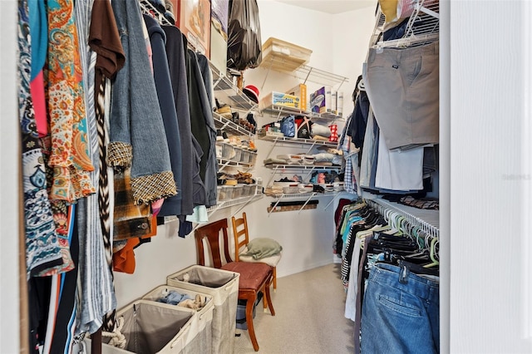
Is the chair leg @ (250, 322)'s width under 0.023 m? no
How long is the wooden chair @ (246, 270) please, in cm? Roughly 85.9 cm.
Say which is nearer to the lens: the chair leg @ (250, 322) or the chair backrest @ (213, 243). The chair leg is nearer the lens.
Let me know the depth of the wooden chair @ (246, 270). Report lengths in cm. The wooden chair @ (246, 270) sits about 211.6 cm away.
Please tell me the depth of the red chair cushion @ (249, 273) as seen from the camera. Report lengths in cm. That's 206.9 cm.
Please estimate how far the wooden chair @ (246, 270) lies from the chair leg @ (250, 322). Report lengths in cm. It comes to 36.5 cm.
